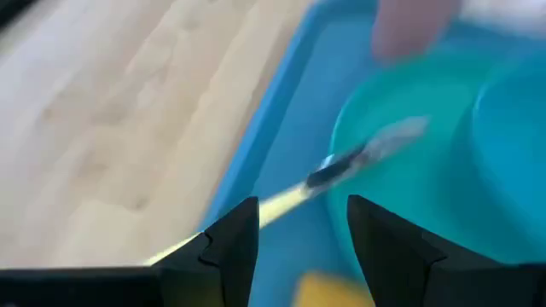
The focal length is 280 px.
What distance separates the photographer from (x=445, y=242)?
6.7cm

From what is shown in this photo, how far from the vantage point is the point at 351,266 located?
0.659 feet

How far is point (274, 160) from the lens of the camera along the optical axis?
24.1cm

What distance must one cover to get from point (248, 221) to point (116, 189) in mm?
189

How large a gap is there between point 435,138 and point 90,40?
0.376 m

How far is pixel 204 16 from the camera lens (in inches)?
13.12

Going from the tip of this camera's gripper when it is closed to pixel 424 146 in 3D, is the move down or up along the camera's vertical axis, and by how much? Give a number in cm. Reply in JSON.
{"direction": "up", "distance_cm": 2.8}

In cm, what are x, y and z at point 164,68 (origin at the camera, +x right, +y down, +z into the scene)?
(-11.8, -9.4, 29.3)

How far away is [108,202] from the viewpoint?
22.3cm

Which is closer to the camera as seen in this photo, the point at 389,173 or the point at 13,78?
the point at 389,173

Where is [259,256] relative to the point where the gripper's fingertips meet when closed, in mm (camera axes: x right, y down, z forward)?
(-21, 54, 94)

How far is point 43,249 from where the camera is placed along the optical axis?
8.06 inches

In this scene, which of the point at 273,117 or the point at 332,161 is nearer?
the point at 332,161

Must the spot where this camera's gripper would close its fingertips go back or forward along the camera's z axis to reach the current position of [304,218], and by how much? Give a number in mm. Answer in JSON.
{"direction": "forward", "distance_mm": 108}

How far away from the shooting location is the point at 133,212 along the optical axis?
21.9 cm

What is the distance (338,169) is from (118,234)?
0.173 metres

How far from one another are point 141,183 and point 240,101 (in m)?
0.117

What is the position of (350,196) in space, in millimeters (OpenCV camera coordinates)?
(29, 15, 108)

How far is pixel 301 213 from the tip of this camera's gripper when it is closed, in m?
0.113

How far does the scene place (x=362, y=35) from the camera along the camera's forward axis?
1.025 feet

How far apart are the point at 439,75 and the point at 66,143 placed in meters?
0.344

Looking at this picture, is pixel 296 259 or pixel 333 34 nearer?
pixel 296 259

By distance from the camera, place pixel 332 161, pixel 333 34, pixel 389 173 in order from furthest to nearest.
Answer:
1. pixel 333 34
2. pixel 389 173
3. pixel 332 161

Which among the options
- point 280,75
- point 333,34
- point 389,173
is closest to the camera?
point 389,173

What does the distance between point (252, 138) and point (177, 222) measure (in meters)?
0.089

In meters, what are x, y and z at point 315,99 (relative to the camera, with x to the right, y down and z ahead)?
(0.039, -0.057, 0.272)

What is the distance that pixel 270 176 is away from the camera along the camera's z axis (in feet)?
0.770
